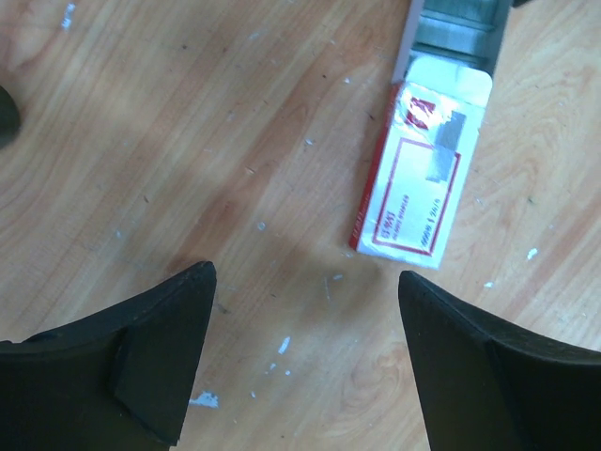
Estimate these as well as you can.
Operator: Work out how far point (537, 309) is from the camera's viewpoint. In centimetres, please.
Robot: 18.1
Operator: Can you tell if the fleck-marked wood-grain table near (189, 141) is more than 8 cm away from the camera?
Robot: Yes.
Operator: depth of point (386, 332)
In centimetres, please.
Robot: 16.9
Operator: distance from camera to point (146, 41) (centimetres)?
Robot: 13.6
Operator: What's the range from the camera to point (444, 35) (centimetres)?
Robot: 14.3
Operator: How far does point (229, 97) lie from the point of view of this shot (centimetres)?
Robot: 14.4
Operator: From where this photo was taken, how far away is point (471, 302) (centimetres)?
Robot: 17.4
